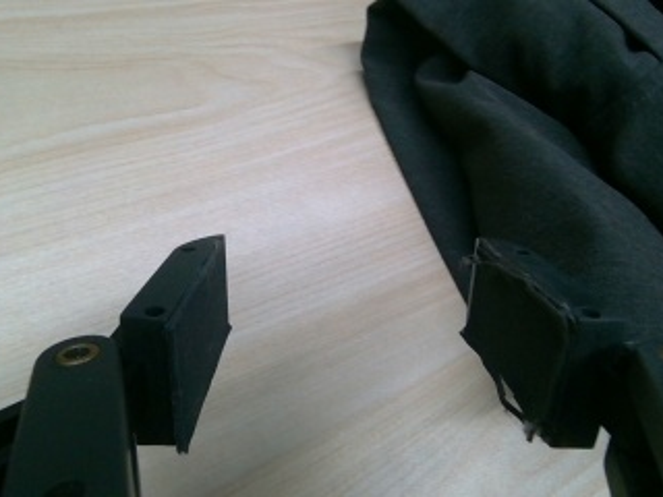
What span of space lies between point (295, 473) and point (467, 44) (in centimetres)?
16.3

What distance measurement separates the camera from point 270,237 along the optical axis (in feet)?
0.49

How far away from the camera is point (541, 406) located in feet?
0.25

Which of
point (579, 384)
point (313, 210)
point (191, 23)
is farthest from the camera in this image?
point (191, 23)

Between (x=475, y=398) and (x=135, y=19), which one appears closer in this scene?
(x=475, y=398)

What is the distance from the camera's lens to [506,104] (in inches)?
6.74

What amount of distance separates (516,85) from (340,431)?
0.467 ft

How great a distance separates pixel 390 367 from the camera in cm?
13.8

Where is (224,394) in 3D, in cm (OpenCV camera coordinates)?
(-2.9, 4.0, 12.1)

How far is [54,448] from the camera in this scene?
0.05m

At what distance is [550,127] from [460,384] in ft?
0.33

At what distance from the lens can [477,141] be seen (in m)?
0.17

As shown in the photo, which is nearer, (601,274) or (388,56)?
(601,274)

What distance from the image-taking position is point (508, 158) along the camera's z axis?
0.523 feet

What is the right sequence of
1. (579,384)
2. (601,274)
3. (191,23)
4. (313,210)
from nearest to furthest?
1. (579,384)
2. (601,274)
3. (313,210)
4. (191,23)

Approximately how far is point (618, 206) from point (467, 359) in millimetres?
68

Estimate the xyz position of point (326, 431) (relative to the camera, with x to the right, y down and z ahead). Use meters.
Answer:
(-0.002, 0.050, 0.124)

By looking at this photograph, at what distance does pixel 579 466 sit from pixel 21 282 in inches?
6.77

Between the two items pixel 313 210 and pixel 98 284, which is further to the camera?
pixel 313 210

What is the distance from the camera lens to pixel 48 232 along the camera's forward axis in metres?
0.13

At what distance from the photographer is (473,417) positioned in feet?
0.45

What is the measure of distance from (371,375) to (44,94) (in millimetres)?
149

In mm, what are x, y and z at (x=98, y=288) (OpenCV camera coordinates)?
(-67, 12, 126)
